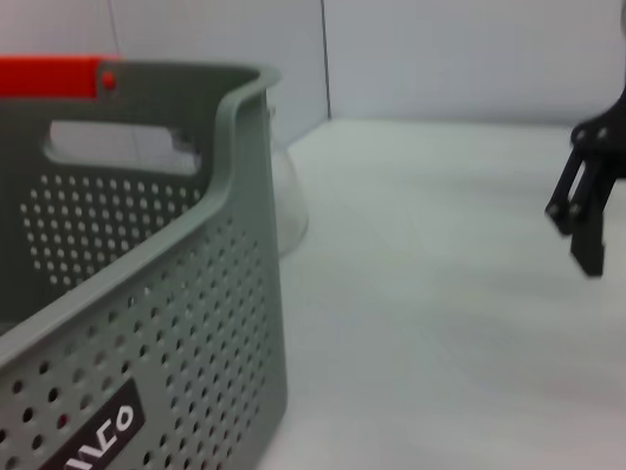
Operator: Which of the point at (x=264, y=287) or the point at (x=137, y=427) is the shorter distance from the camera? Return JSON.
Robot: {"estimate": "point at (x=137, y=427)"}
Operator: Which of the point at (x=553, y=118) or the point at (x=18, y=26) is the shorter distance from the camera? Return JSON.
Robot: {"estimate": "point at (x=18, y=26)"}
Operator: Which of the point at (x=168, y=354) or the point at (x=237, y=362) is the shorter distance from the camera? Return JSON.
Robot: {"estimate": "point at (x=168, y=354)"}
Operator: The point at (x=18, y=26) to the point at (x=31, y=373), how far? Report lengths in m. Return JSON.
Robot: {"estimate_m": 0.36}
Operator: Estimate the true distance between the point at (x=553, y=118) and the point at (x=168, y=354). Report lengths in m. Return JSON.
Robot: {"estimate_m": 0.71}
